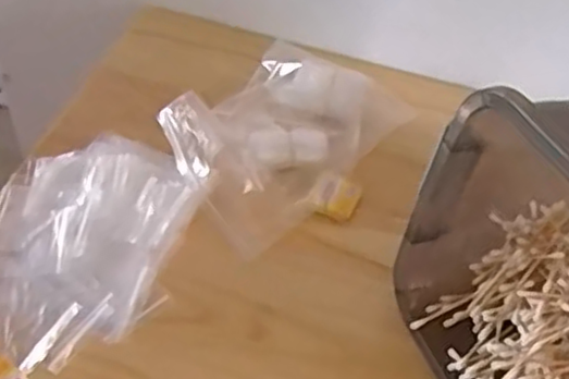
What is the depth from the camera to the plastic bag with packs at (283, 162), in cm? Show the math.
Edges: (222, 232), (406, 107)
Actual size across the line of sight ~ 22.6 cm
Size in pixels = sqrt((406 - 222)**2 + (232 - 107)**2) = 222 px
Focal length ~ 740 px
Distance = focal length * actual size / size in pixels = 740 * 22.6 / 222 = 75.3 cm
